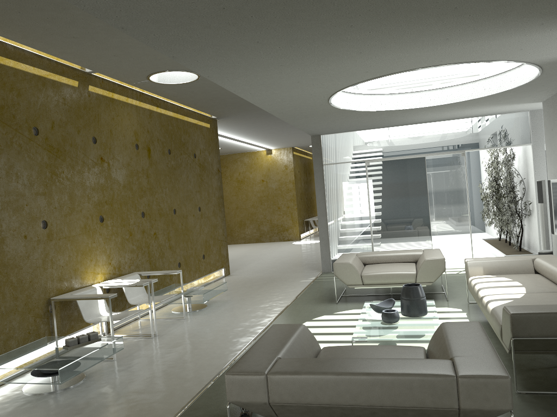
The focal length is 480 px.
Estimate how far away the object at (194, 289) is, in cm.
700.1
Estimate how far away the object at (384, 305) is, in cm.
519.1
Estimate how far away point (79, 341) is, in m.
4.490
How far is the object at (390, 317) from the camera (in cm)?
479.6
